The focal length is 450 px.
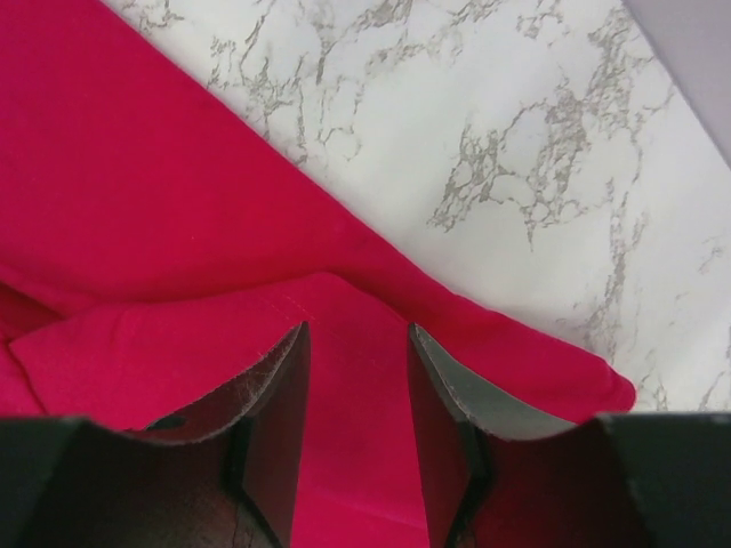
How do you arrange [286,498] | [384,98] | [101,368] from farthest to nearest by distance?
[384,98] > [101,368] > [286,498]

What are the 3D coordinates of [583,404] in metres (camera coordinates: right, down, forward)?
(0.104, 0.061, 0.210)

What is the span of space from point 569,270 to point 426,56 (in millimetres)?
125

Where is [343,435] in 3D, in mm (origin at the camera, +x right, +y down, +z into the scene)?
(-8, 67, 187)

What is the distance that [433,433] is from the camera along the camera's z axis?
0.097 m

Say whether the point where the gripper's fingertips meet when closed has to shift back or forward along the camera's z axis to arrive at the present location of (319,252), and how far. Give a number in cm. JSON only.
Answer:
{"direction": "forward", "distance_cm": 4.2}

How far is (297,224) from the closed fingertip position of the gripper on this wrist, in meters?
0.062

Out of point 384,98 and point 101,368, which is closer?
point 101,368

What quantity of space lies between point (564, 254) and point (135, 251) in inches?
7.79

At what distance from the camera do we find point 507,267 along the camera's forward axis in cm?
21.9

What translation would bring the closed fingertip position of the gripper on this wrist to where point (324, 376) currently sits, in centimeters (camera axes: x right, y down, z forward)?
(-1.4, 2.1, 3.6)

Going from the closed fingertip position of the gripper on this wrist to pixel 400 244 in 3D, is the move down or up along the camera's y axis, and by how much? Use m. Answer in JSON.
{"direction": "up", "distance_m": 0.035}

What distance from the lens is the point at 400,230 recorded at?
0.203m

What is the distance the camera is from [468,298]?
217mm

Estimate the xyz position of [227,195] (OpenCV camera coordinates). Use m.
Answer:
(-0.054, -0.032, 0.179)

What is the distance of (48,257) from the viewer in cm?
16.8

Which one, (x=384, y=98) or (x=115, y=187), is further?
(x=384, y=98)

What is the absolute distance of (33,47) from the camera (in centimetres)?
15.6

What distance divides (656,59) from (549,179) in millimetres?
80

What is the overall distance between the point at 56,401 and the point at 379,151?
0.160 metres

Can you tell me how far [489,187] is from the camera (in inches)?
8.24

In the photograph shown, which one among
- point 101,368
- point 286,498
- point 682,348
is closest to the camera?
point 286,498

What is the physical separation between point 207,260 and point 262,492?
12.0 cm

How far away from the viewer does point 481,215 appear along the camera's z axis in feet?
0.692

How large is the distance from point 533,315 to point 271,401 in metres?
0.175

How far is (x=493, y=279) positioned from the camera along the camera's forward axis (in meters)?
0.218

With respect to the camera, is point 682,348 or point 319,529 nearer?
point 319,529
